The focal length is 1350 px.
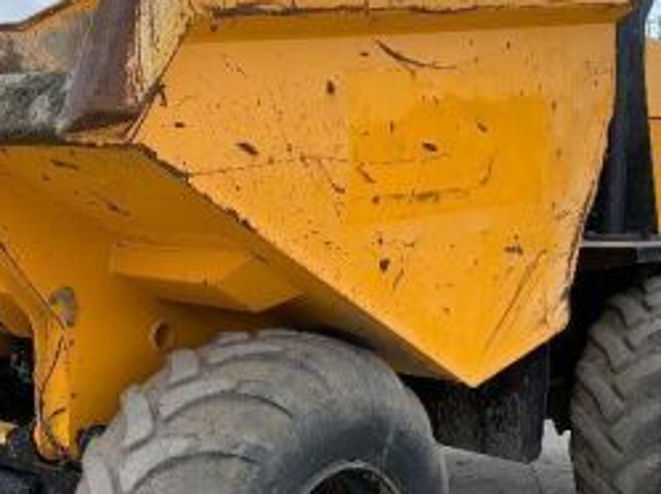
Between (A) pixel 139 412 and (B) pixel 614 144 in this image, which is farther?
(B) pixel 614 144

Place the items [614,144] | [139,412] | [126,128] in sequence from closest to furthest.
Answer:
1. [126,128]
2. [139,412]
3. [614,144]

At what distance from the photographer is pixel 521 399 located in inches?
164

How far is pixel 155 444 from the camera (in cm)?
273

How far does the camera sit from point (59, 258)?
300 centimetres

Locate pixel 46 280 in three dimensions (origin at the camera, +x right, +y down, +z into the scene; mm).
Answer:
(-639, 75, 2993)

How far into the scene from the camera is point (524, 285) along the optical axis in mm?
3645

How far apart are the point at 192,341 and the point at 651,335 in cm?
172

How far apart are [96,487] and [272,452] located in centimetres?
36

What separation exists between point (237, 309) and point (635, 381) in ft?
5.45

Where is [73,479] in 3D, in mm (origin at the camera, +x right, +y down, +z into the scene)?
(-638, 576, 3304)

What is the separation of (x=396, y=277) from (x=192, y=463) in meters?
0.69

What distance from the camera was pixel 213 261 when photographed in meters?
2.88

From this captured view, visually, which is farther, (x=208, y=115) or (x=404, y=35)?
(x=404, y=35)

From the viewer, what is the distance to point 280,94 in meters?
2.71

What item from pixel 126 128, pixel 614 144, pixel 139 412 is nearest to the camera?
pixel 126 128

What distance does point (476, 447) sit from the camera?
4.28m

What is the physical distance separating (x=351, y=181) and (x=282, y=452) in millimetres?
600

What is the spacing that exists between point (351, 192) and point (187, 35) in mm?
614

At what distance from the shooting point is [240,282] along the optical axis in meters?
2.93

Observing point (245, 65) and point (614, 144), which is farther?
point (614, 144)

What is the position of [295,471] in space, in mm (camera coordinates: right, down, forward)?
(-73, 468, 2819)

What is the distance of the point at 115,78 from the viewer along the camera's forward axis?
7.61 ft
